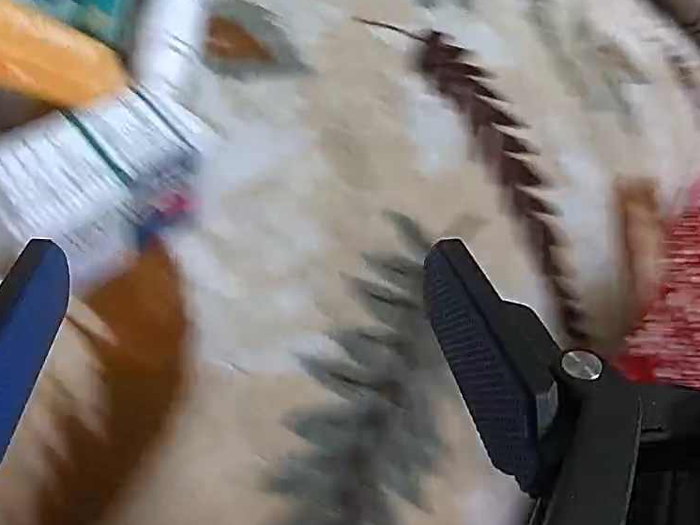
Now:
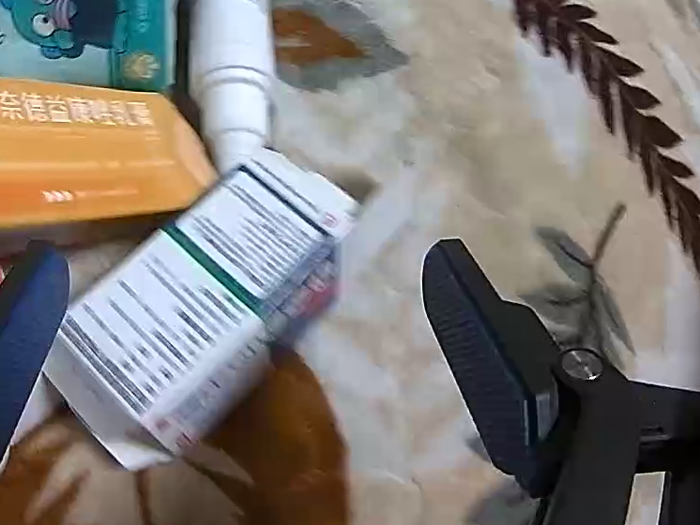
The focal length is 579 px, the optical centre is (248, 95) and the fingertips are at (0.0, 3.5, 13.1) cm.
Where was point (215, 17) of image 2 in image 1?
out of view
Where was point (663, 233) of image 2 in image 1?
[509, 247]
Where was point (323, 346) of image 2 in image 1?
[187, 247]
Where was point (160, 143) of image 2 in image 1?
[95, 68]
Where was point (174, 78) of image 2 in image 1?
[119, 36]
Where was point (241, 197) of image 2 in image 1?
[132, 110]
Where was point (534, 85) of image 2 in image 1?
[413, 113]
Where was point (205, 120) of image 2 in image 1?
[134, 67]
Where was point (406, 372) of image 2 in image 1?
[253, 287]
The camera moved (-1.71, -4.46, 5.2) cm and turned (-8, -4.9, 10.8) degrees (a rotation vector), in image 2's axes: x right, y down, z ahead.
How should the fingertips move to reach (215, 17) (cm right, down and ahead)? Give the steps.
In image 1: out of view, so can't triangulate
Depth ≈ 20.0 cm
Right of the camera = (x - centre x) * depth / focal length = (215 - 248) * 20.0 / 579 = -1.1 cm
Down from the camera = (y - centre y) * depth / focal length = (17 - 95) * 20.0 / 579 = -2.7 cm
From the fingertips = (right, down, depth) - fingertips = (-1.1, -2.7, 20.0) - (0.0, 3.5, 13.1) = (-1.1, -6.2, 6.9) cm
Between the fingers? no
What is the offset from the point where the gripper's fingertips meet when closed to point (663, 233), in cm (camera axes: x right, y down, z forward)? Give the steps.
In image 1: (509, 247)
Lens distortion: too large to triangulate
Depth ≈ 19.0 cm
Right of the camera ≈ 17.3 cm
Down from the camera ≈ 5.8 cm
From the fingertips = (right, down, depth) - fingertips = (17.3, 5.8, 19.0) - (0.0, 3.5, 13.1) = (17.3, 2.3, 5.9) cm
Between the fingers? no
